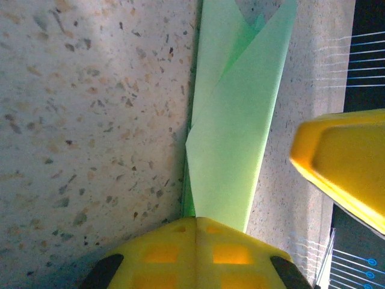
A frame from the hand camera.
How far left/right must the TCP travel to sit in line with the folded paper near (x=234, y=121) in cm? 1.8cm right
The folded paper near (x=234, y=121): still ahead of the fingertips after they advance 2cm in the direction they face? yes
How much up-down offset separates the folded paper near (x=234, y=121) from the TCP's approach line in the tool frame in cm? 3.2cm up
